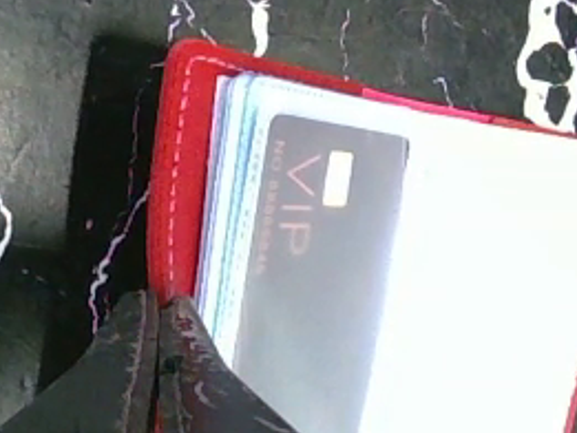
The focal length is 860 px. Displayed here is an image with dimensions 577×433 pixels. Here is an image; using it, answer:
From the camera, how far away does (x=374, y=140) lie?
17.6cm

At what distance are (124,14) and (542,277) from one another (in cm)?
12.5

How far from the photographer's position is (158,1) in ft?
0.55

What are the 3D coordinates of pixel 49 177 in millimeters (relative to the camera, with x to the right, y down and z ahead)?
(-46, -7, 160)

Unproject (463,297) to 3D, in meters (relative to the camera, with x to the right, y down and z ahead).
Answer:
(0.040, 0.019, 0.209)

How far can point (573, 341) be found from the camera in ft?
0.78

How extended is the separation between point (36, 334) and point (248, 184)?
0.05 meters

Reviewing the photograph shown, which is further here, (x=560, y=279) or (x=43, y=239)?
(x=560, y=279)

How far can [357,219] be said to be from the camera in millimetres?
179

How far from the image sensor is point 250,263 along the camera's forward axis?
0.16 meters

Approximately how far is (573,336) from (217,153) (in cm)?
12.8

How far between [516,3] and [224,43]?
8.4 cm

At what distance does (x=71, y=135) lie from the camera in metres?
0.16

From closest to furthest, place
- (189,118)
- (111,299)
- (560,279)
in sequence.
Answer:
(189,118), (111,299), (560,279)

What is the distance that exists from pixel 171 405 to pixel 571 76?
17.7 centimetres

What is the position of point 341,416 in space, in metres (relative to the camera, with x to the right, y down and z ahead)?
(0.011, 0.044, 0.192)

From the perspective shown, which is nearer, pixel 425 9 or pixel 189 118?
pixel 189 118

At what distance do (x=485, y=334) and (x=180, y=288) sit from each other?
0.10m

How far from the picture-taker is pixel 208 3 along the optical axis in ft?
0.57

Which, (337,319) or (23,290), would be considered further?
(337,319)

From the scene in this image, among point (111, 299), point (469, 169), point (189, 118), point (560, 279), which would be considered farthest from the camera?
point (560, 279)

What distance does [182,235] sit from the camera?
150mm

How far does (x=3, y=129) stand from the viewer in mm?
154
